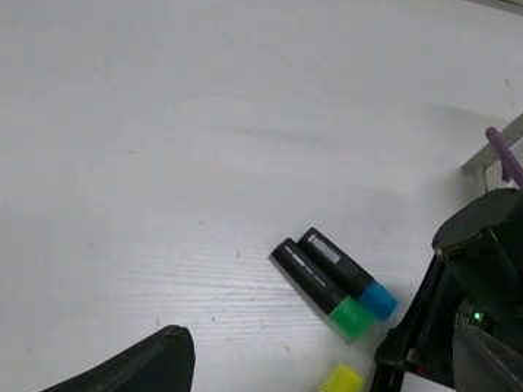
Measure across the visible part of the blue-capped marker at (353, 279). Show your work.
Actual span ≈ 10.2 cm
Opposite edges: (306, 234), (390, 313)
Apparent span = √((390 - 306)² + (313 - 234)²) = 115 px
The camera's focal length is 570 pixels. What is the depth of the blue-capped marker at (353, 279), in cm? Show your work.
Distance from the camera = focal length · actual span / apparent span = 570 · 10.2 / 115 = 50.6 cm
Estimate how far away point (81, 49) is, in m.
0.49
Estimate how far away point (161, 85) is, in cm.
51.2
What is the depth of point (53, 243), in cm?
43.1
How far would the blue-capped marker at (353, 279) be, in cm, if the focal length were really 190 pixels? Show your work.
Distance from the camera = focal length · actual span / apparent span = 190 · 10.2 / 115 = 16.9 cm
